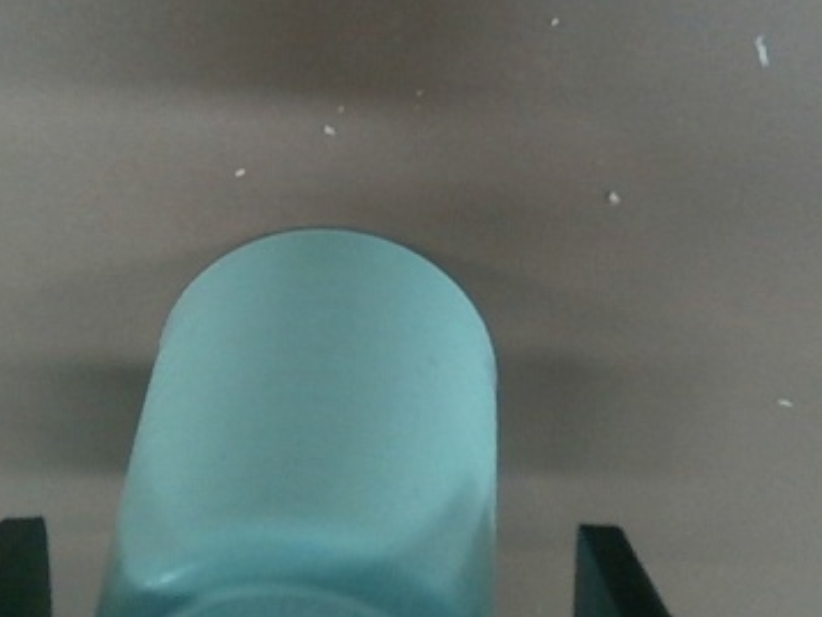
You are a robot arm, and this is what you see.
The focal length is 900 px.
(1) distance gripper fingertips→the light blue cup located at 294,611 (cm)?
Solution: 5.0 centimetres
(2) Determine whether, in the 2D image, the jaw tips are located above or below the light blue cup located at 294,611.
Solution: above
